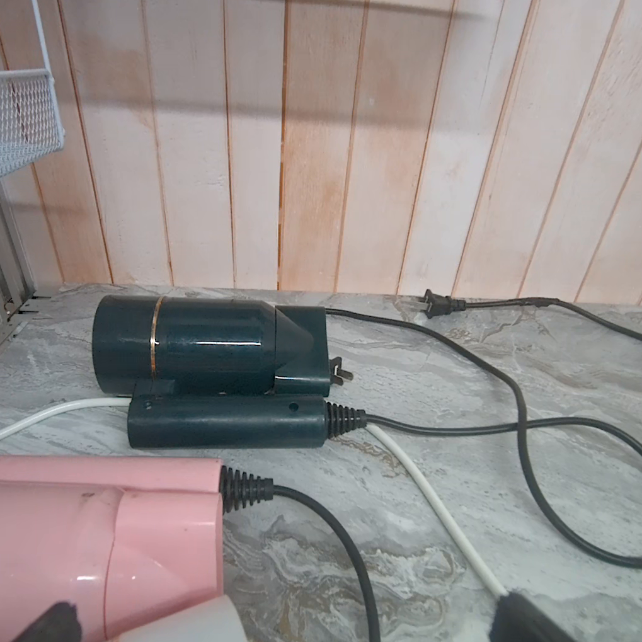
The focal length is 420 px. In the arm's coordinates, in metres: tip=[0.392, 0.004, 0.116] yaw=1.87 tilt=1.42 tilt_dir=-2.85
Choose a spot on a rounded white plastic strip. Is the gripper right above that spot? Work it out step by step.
Rounded white plastic strip: pixel (380, 434)
Going straight down, the gripper lands: below the picture
Error right in the picture ≈ 0.065 m
Error up in the picture ≈ 0.160 m
Picture right, in the arm's axes = (cos(yaw), sin(yaw)) = (cos(1.87), sin(1.87)) = (-0.295, 0.956)
Picture up, in the arm's axes = (-sin(yaw), cos(yaw)) = (-0.956, -0.295)
Move = error right * picture right + error up * picture up = 0.065 * (-0.295, 0.956) + 0.160 * (-0.956, -0.295) = (-0.172, 0.015) m
New position = tip + move = (0.392, 0.004) + (-0.172, 0.015) = (0.220, 0.019) m
Distance to move = sqrt((-0.172)^2 + 0.015^2) = 0.173 m
Lined up (within 0.02 m)? 0.173 >= 0.02, so no
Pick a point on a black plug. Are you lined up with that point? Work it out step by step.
Black plug: pixel (439, 305)
Going straight down, the gripper lands: below the picture
Error right in the picture ≈ 0.150 m
Error up in the picture ≈ 0.319 m
Picture right, in the arm's axes = (cos(yaw), sin(yaw)) = (cos(1.87), sin(1.87)) = (-0.295, 0.956)
Picture up, in the arm's axes = (-sin(yaw), cos(yaw)) = (-0.956, -0.295)
Move = error right * picture right + error up * picture up = 0.150 * (-0.295, 0.956) + 0.319 * (-0.956, -0.295) = (-0.349, 0.049) m
New position = tip + move = (0.392, 0.004) + (-0.349, 0.049) = (0.043, 0.053) m
Distance to move = sqrt((-0.349)^2 + 0.049^2) = 0.352 m
Lined up (within 0.02 m)? 0.352 >= 0.02, so no
